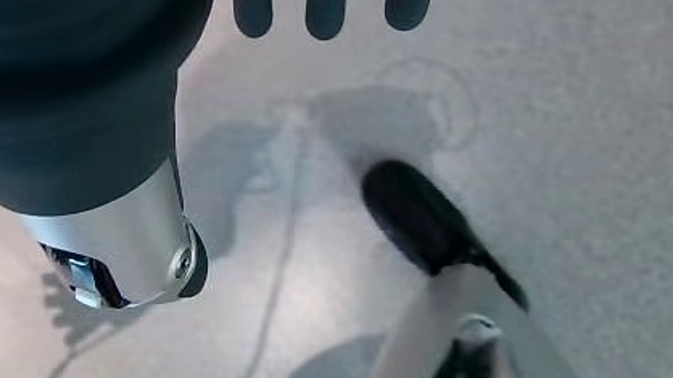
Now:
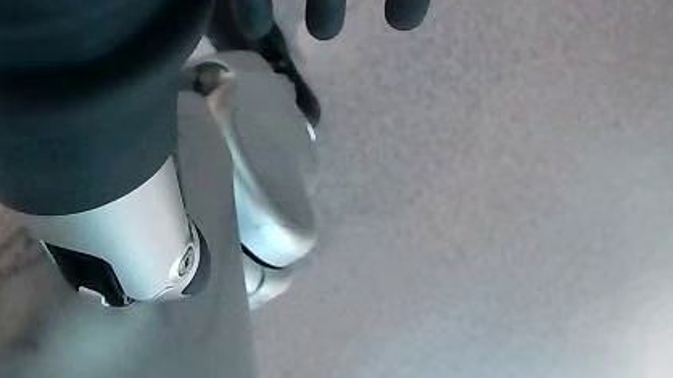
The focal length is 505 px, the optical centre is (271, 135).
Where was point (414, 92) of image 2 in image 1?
[641, 277]
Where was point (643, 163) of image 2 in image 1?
out of view
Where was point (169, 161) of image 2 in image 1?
on the gripper
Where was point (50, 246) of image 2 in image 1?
on the gripper
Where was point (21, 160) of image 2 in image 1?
on the gripper
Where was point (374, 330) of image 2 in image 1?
out of view
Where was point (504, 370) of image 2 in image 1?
out of view
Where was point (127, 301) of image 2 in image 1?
on the gripper
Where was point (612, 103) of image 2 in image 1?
out of view
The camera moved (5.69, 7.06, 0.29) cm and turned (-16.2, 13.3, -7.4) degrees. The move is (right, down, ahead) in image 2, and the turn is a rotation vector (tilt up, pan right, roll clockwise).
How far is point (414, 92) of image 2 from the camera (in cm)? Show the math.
In image 1: (641, 277)
Lens distortion: small
Corrected for the turn = (641, 277) rotated by (16.2, -13.3, 7.4) degrees = (464, 154)
Parallax in y = 154 - 92 = 62 px
Pixels from centre = 154 - 135 = 19 px
Depth = (focal length × move down - pixels from centre × move ahead) / parallax = (505 × 7.06 - 19 × 0.29) / 62 = (3565.3 - 5.51) / 62 = 3559.79 / 62 = 57.4 cm
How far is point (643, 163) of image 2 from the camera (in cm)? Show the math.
In image 1: out of view, so can't triangulate
Estimated depth ≈ 55.1 cm
